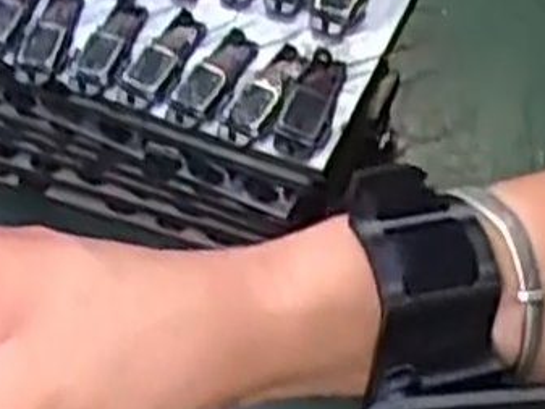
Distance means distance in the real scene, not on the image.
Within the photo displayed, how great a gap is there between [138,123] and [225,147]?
3.0 centimetres

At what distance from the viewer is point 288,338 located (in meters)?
0.281

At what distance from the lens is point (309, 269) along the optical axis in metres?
0.289

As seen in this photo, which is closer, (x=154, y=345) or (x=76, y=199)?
(x=154, y=345)

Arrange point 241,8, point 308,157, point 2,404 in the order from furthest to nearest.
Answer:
point 241,8, point 308,157, point 2,404

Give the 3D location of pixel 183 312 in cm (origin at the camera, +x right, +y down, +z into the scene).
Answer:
(-2.2, 2.7, 27.7)

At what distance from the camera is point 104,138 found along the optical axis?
1.188 feet

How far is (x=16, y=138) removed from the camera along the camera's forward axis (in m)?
0.391

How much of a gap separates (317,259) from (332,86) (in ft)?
0.215

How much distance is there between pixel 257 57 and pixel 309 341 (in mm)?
104

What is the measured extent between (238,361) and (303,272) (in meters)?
0.029

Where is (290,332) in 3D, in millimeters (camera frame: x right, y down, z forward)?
(4, 32, 281)

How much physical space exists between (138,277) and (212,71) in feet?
0.276

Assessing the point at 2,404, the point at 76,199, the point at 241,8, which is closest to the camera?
the point at 2,404

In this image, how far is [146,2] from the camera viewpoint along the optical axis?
14.16 inches

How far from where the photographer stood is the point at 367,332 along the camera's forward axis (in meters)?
0.287

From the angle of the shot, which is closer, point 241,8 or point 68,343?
point 68,343

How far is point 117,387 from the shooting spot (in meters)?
0.277

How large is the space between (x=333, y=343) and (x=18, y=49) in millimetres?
143

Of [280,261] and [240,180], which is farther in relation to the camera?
[240,180]

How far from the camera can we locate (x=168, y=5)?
35.9 cm

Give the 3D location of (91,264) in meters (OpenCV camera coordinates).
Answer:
(-0.046, 0.015, 0.284)

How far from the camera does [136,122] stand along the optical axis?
34.5 centimetres
